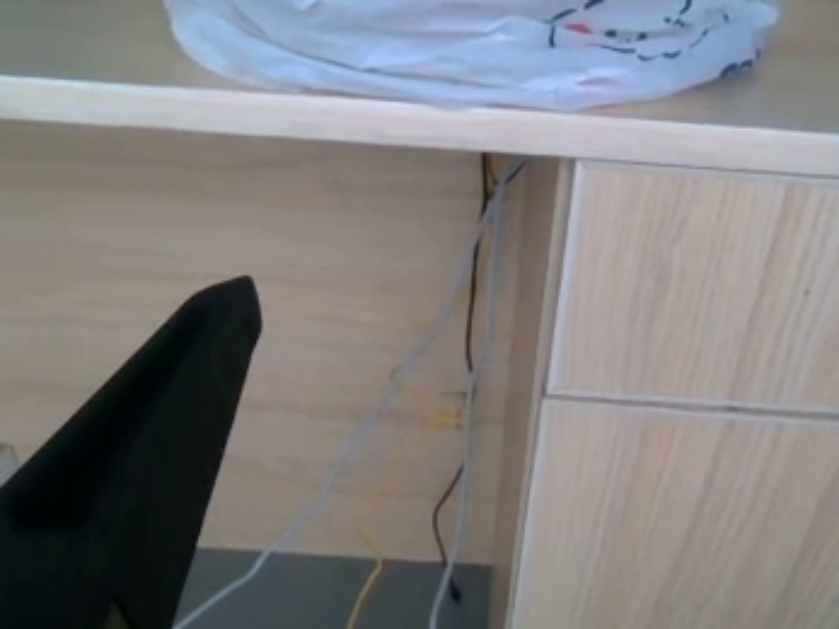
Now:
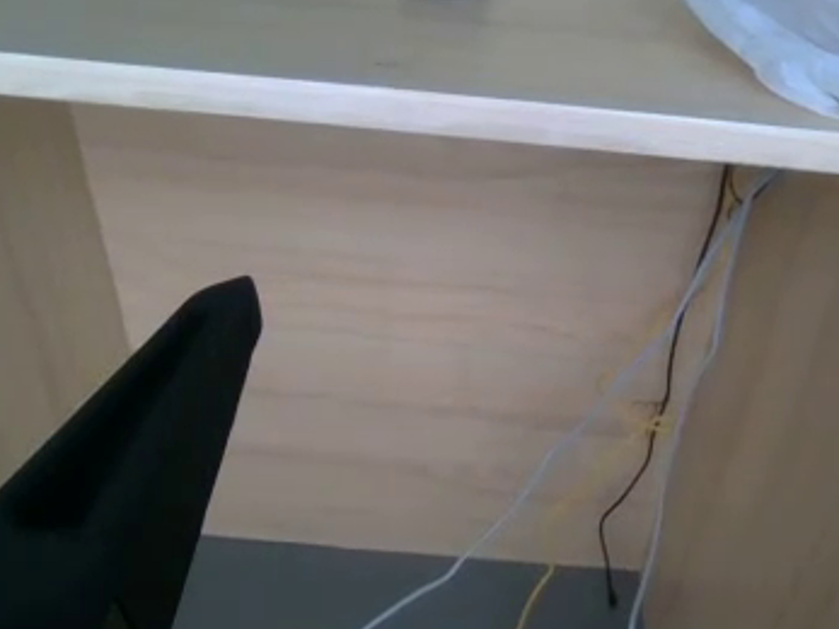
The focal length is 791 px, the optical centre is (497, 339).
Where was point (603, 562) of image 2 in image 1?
[440, 556]
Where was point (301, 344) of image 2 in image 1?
[108, 340]
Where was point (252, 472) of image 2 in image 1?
hidden
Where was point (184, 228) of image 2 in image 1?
out of view
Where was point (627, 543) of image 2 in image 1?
[468, 538]
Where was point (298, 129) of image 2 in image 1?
[57, 123]
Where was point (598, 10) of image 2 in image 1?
out of view
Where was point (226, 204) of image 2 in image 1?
[2, 200]
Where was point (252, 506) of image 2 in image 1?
hidden
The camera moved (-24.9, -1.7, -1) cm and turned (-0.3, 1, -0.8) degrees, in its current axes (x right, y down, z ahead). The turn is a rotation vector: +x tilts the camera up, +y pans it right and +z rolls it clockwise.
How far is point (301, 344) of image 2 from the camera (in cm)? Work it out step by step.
Same point in image 1: (108, 340)
Lens distortion: small
Corrected for the turn = (108, 340) rotated by (0.3, -1, 0.8) degrees = (91, 330)
Parallax in x = 91 - 301 = -210 px
Pixels from centre = 91 - 497 = -406 px
Depth = (focal length · move right - pixels from centre · move ahead) / parallax = (791 · (-24.9) - (-406) · (-1)) / (-210) = (-19695.9 - 406) / (-210) = -20101.9 / (-210) = 95.7 cm
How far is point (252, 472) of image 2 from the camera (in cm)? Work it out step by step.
Same point in image 1: hidden, so can't triangulate
Estimated depth ≈ 112.3 cm
